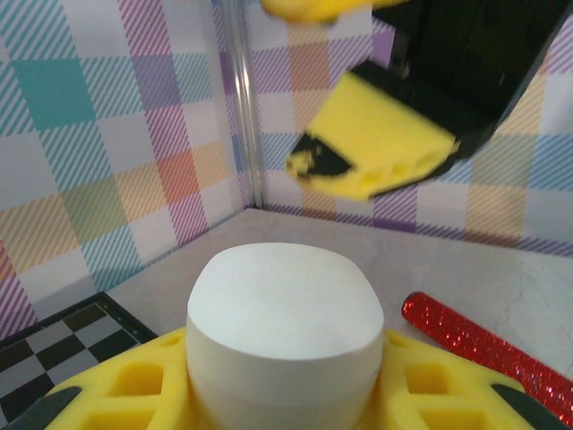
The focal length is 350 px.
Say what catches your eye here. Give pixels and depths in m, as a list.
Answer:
- case [285, 332]: 0.056 m

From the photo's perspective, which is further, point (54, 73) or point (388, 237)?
point (388, 237)

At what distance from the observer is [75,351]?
1.219 feet

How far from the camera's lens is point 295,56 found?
28.15 inches

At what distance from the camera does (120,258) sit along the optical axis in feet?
1.97

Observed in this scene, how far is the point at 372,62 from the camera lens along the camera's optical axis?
0.16 meters

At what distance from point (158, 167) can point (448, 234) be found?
1.854 feet

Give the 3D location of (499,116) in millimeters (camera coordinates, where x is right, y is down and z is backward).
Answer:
(84, -38, -134)

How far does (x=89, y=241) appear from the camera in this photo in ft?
1.81

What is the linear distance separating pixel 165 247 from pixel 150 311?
0.20 m

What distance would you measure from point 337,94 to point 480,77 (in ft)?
0.18

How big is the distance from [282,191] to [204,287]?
79.4 centimetres

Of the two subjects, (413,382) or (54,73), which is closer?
(413,382)

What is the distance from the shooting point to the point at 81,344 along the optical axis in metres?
0.38

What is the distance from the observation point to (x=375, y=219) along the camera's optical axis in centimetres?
75.1

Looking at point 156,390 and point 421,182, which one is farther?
point 421,182

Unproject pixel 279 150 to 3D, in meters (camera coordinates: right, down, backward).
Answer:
(-0.004, -0.154, -0.819)

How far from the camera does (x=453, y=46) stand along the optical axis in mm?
132
